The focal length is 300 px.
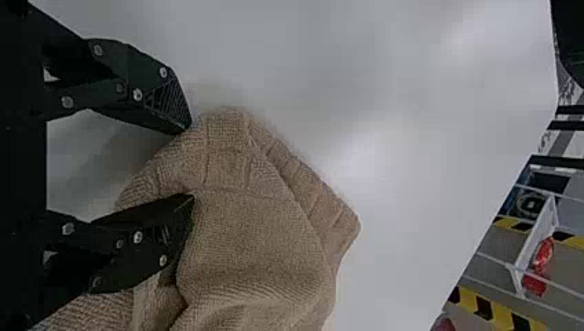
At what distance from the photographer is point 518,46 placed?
481 mm

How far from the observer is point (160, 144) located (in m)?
0.21

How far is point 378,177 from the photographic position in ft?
1.09

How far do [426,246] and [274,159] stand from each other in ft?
0.88

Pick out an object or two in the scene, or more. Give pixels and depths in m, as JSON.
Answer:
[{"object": "towel", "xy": [255, 242], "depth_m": 0.229}]

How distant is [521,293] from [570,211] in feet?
2.44

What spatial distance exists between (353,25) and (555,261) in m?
2.21

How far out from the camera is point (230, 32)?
0.732 feet

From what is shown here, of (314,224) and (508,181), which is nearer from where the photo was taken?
(314,224)

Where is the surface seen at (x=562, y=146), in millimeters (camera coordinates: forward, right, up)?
(2875, 2582, 169)

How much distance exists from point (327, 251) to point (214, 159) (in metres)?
0.15

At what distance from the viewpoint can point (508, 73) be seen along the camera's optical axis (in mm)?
475

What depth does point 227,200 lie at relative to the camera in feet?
0.73

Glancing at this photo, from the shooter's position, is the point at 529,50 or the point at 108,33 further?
the point at 529,50

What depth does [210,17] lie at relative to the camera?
8.42 inches

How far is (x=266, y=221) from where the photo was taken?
0.761ft

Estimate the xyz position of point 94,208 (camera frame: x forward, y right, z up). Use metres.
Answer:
(0.189, -0.129, -0.028)

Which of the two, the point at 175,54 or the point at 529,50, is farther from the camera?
the point at 529,50
